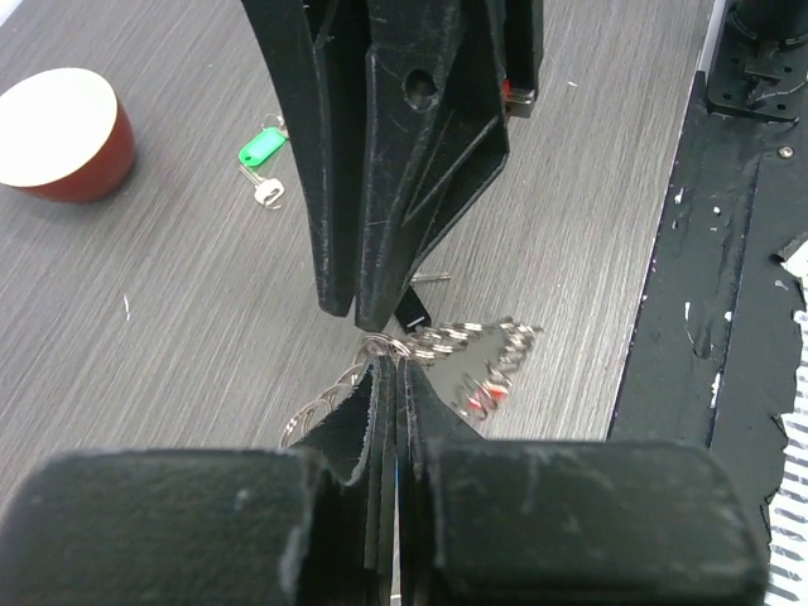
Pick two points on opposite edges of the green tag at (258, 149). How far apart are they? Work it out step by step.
Actual span ≈ 4.3 cm
Endpoints: (243, 164), (278, 131)
Span in pixels = √((278 − 243)² + (164 − 131)²) = 48 px
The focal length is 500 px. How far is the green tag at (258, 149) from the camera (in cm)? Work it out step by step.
Distance from the camera = focal length × actual span / span in pixels = 500 × 4.3 / 48 = 44.8 cm
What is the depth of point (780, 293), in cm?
34.4
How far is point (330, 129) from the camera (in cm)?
13.7
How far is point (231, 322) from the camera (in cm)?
38.1
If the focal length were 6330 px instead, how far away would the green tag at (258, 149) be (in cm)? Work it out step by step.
Distance from the camera = focal length × actual span / span in pixels = 6330 × 4.3 / 48 = 567.1 cm
